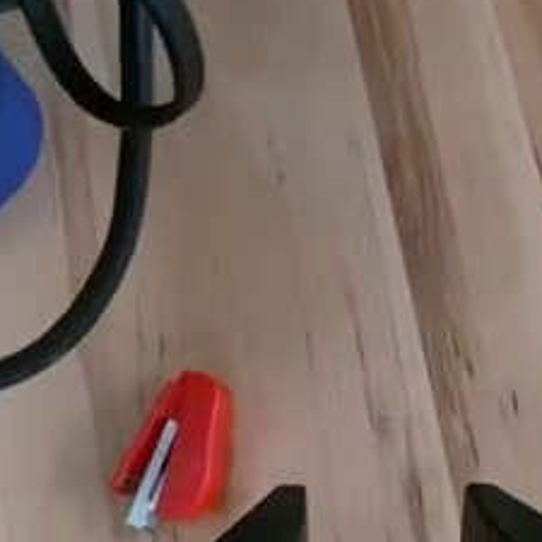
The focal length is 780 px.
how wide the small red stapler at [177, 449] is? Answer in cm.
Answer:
2.7
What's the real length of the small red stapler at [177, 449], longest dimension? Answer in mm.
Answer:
39
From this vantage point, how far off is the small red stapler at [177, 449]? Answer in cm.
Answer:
20.6
